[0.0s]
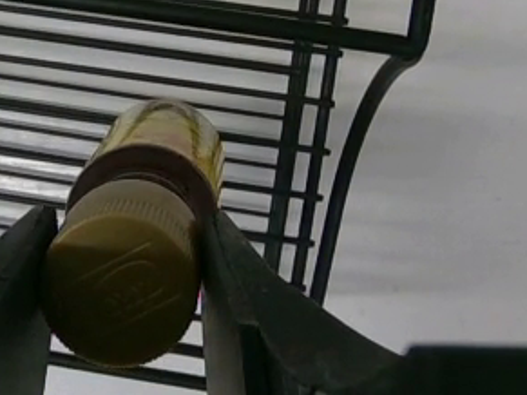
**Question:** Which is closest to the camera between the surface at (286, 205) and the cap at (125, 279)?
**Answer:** The cap at (125, 279).

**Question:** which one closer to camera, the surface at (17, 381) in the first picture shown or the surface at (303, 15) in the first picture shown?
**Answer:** The surface at (17, 381) in the first picture shown.

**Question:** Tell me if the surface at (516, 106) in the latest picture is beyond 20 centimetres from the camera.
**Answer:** Yep.

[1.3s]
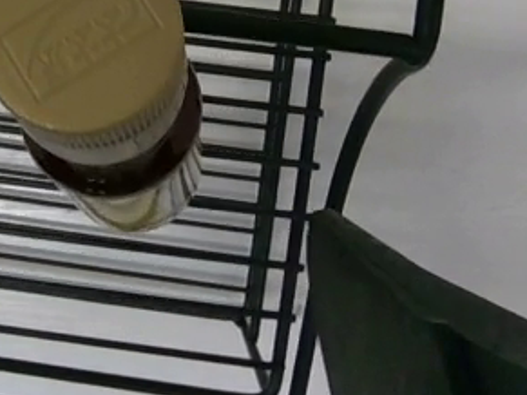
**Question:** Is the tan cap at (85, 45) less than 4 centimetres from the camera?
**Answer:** Nope.

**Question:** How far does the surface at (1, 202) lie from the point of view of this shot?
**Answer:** Roughly 37.0 centimetres.

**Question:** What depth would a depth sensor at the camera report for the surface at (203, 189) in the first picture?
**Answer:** Roughly 15.2 centimetres.

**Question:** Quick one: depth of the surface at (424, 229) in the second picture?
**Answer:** Roughly 39.9 centimetres.

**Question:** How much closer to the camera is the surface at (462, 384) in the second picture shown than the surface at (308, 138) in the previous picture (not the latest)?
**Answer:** 33.3 centimetres.

